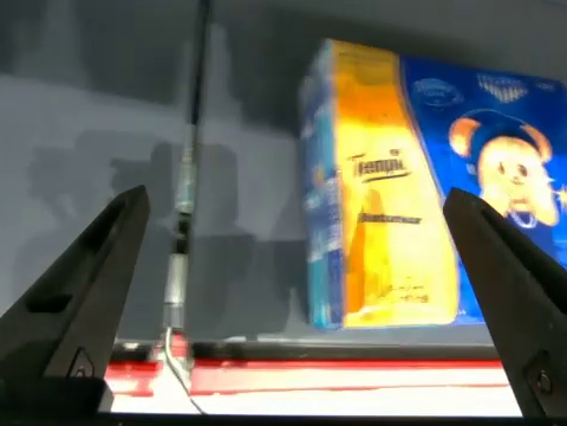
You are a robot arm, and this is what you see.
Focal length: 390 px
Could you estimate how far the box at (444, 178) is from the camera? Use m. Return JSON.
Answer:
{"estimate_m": 0.198}
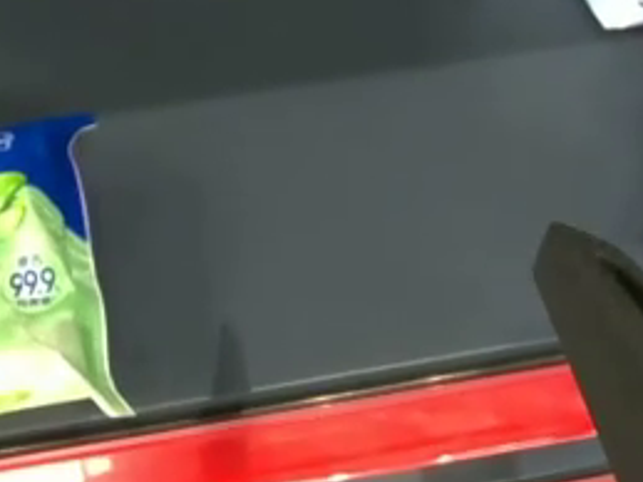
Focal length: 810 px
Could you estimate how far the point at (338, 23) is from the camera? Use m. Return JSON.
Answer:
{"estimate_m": 0.397}
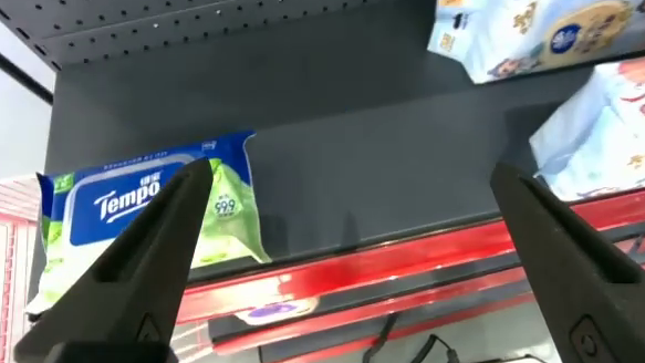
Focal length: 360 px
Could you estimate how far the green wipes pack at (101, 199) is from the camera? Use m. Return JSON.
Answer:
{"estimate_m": 0.299}
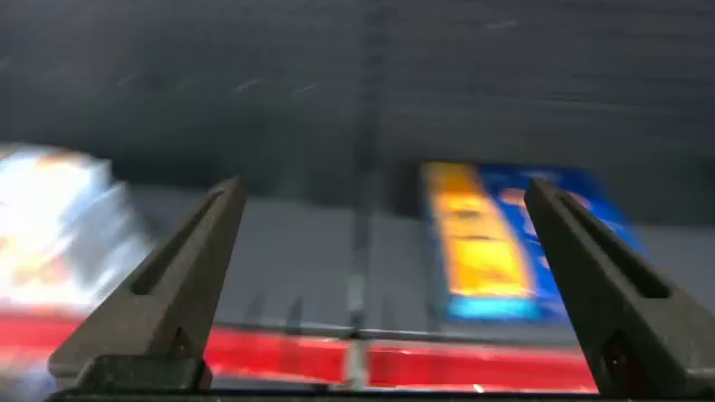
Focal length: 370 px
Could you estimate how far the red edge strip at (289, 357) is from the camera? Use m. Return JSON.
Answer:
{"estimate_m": 0.282}
